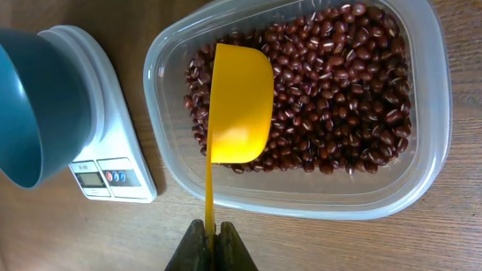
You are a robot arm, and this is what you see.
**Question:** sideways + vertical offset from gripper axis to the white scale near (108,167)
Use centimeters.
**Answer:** left: 13.4 centimeters and down: 11.6 centimeters

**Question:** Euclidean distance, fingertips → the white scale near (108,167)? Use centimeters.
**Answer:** 28.8 centimeters

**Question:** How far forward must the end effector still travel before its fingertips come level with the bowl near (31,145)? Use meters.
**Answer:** 0.242 meters

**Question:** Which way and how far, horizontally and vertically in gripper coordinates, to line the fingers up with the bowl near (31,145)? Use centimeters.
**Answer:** left: 23.3 centimeters and down: 9.4 centimeters

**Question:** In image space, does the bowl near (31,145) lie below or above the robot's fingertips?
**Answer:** above

